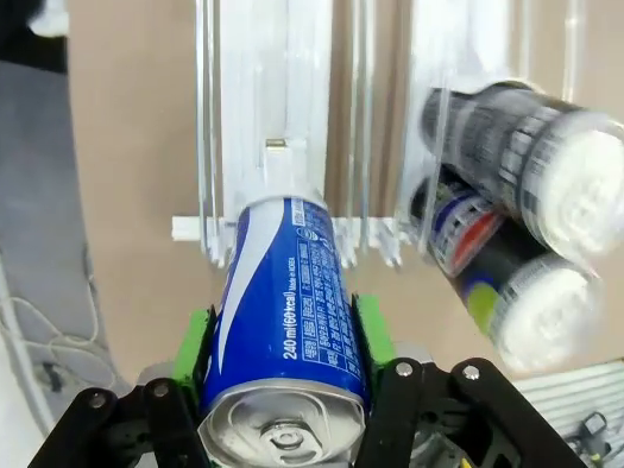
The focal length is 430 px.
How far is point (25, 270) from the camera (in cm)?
131.1
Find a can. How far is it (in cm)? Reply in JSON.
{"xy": [284, 396], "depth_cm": 10.1}
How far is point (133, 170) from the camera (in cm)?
27.5
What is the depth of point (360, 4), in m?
0.233
